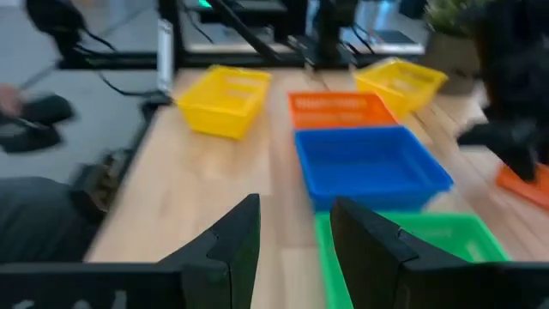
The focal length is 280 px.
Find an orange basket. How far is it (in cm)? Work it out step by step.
Position in the image: (322, 110)
Endpoints: (291, 111), (385, 106)
Span in the image = √((385 − 291)² + (111 − 106)²) = 94 px
Real span ≈ 14.9 cm
Depth = focal length × real span ÷ span in the image = 280 × 14.9 ÷ 94 = 44.4 cm
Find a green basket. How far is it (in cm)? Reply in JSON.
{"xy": [456, 232], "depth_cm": 26.5}
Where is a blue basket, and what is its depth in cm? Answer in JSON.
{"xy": [369, 164], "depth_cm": 39.9}
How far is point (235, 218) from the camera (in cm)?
8.1
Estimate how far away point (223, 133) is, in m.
0.445
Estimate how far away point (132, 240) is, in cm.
30.1
